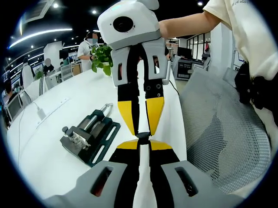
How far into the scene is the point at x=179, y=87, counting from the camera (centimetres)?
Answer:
That's 218.7 cm.
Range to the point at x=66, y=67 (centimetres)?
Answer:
Depth: 205.6 cm.
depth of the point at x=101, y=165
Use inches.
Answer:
2.0 in or so.
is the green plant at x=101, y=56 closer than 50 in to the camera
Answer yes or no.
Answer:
yes
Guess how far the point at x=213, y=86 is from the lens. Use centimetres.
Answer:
I'd estimate 22.1 cm.
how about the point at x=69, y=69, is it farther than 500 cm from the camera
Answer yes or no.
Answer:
no
